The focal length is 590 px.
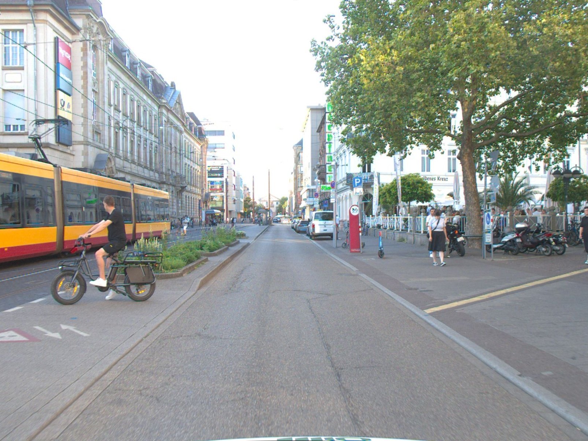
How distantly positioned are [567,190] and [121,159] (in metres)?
45.3

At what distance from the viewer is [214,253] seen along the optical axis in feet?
71.3

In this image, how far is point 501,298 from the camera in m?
11.3

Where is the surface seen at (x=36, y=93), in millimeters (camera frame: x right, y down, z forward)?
(-19752, -9289, 45474)

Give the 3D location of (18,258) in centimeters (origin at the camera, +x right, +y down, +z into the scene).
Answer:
(-831, 108, 1790)

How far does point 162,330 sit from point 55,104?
4373cm

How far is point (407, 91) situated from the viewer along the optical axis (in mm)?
21249

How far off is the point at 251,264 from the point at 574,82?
1382cm

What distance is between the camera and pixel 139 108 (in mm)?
73346

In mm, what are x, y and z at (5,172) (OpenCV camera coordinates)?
(-8324, -1328, 17089)

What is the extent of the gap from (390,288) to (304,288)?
1966 mm

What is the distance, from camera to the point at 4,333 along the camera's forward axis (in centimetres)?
795

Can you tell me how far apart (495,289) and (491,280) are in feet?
5.90

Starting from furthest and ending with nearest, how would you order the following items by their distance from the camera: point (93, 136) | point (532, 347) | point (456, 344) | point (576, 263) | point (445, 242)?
point (93, 136)
point (445, 242)
point (576, 263)
point (456, 344)
point (532, 347)

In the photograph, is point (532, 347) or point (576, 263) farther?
point (576, 263)

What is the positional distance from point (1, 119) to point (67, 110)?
5297 millimetres

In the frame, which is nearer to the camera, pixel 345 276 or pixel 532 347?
pixel 532 347

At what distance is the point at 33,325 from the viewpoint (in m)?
8.55

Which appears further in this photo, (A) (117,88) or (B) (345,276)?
(A) (117,88)

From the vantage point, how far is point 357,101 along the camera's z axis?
2536 centimetres

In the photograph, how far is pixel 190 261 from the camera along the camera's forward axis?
1700cm

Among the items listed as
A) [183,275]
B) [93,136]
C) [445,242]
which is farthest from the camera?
[93,136]

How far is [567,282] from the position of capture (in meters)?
13.5
